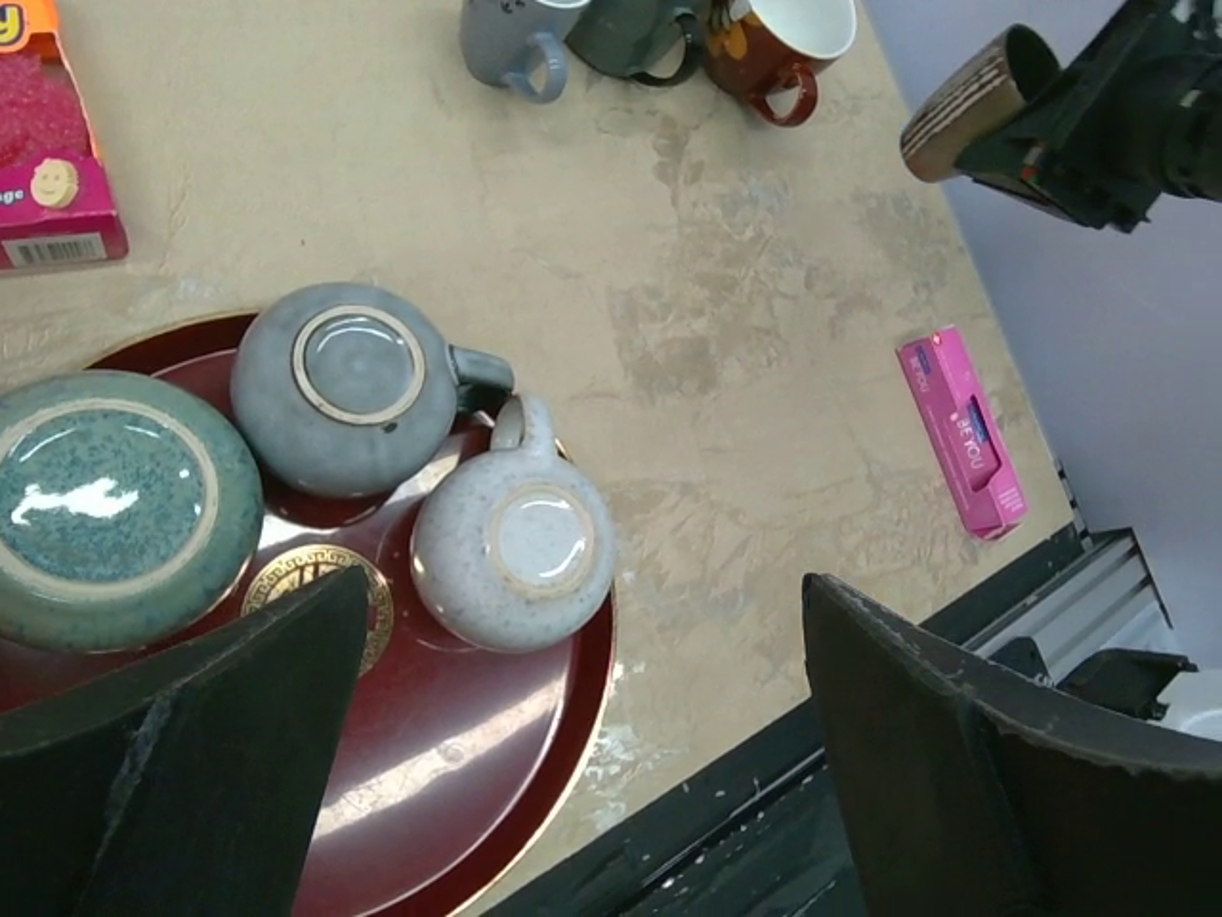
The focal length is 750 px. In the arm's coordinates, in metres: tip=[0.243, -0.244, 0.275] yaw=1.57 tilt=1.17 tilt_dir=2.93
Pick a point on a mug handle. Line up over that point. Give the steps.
Mug handle: pixel (545, 46)
Going straight down, the gripper lands at: (375, 643)
Gap right in the picture: about 0.053 m
Gap up in the picture: about 0.326 m
Picture right, in the arm's axes = (cos(yaw), sin(yaw)) = (cos(1.57), sin(1.57)) = (0.001, 1.000)
Picture up, in the arm's axes = (-sin(yaw), cos(yaw)) = (-1.000, 0.001)
Move = gap right * picture right + gap up * picture up = 0.053 * (0.001, 1.000) + 0.326 * (-1.000, 0.001) = (-0.326, 0.053) m
New position = tip + move = (0.243, -0.244) + (-0.326, 0.053) = (-0.083, -0.191) m
Length of the move = sqrt((-0.326)^2 + 0.053^2) = 0.330 m
Lined up already (within 0.02 m)? 0.330 >= 0.02, so no
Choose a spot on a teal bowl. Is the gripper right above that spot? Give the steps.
Teal bowl: pixel (128, 482)
Going straight down, the gripper lands at: (375, 643)
Gap right in the picture: about -0.104 m
Gap up in the picture: about 0.050 m
Picture right, in the arm's axes = (cos(yaw), sin(yaw)) = (cos(1.57), sin(1.57)) = (0.001, 1.000)
Picture up, in the arm's axes = (-sin(yaw), cos(yaw)) = (-1.000, 0.001)
Move = gap right * picture right + gap up * picture up = -0.104 * (0.001, 1.000) + 0.050 * (-1.000, 0.001) = (-0.050, -0.104) m
New position = tip + move = (0.243, -0.244) + (-0.050, -0.104) = (0.193, -0.348) m
Length of the move = sqrt((-0.050)^2 + (-0.104)^2) = 0.115 m
Lined up (within 0.02 m)? 0.115 >= 0.02, so no
